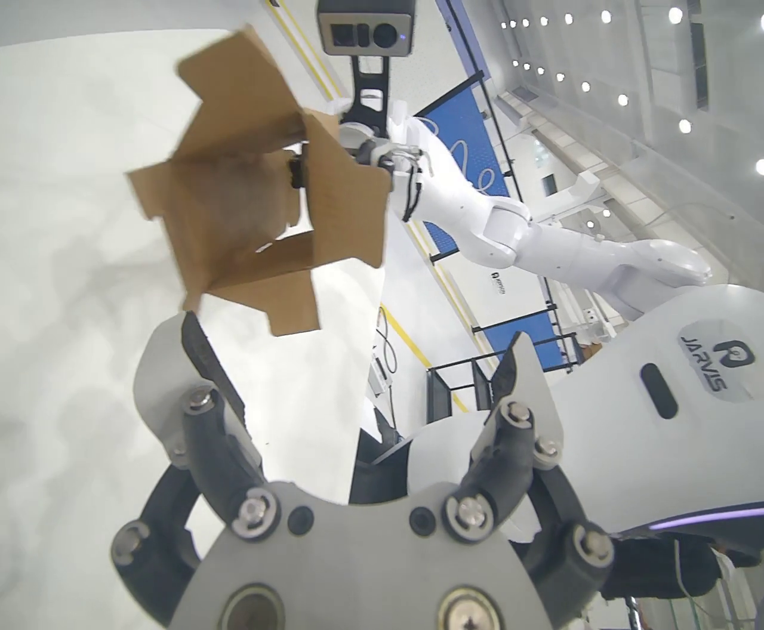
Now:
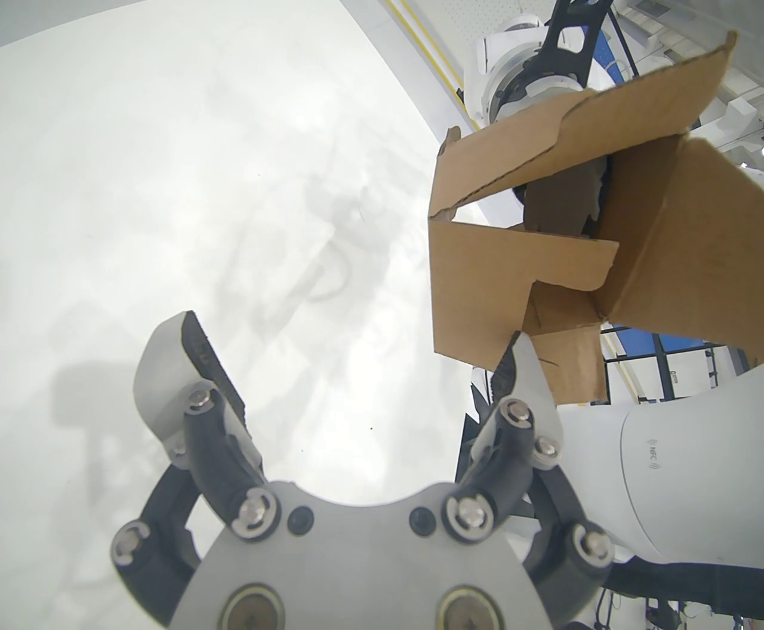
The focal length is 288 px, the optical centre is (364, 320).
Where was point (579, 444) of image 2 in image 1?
[454, 445]
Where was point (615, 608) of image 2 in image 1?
hidden
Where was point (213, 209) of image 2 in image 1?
[114, 235]
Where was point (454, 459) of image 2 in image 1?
[350, 469]
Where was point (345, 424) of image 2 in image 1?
hidden
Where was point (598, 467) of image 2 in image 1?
[468, 462]
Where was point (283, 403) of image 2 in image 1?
hidden
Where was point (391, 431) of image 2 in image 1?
[289, 445]
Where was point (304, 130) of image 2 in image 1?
hidden
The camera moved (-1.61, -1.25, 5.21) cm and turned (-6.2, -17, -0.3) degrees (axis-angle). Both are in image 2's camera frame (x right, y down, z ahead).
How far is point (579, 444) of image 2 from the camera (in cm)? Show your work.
In image 1: (454, 445)
Lens distortion: too large to triangulate
Depth by eye ≈ 42.7 cm
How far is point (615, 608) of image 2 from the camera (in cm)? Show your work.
In image 1: hidden, so can't triangulate
Depth by eye ≈ 219.4 cm
